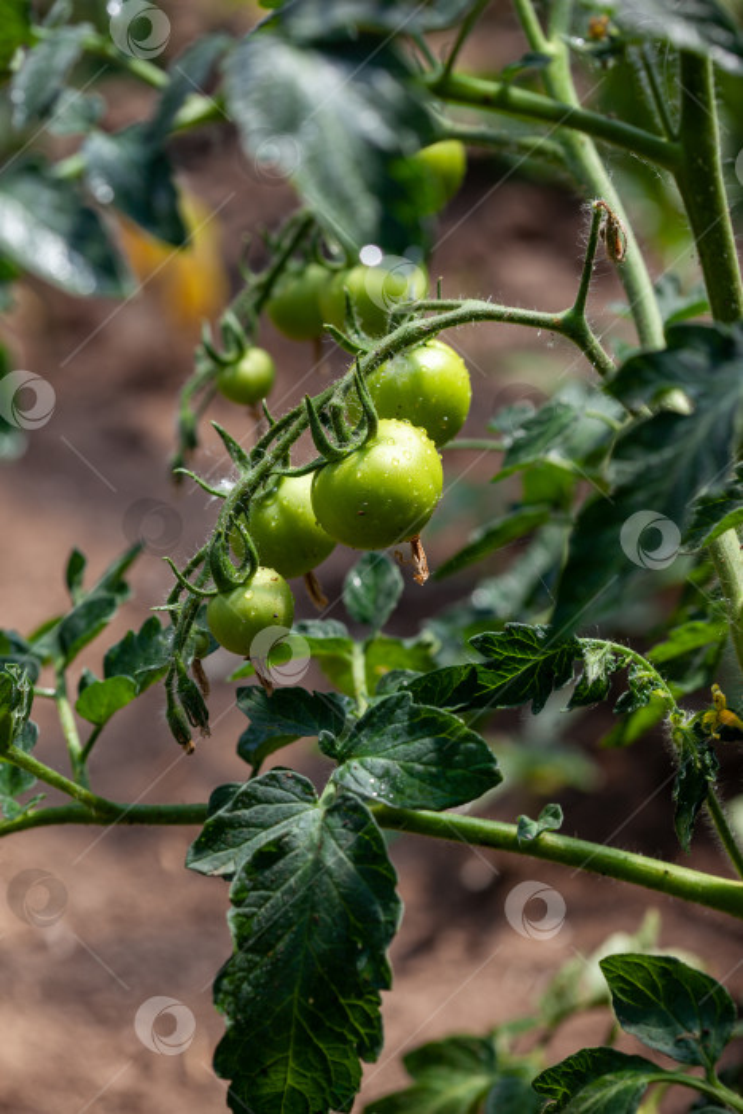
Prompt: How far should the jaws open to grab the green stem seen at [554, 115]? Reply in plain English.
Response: roughly 7 mm

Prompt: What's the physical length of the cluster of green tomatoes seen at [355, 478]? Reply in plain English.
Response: About 163 mm, I think.

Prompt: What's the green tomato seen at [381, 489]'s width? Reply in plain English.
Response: Around 39 mm across.

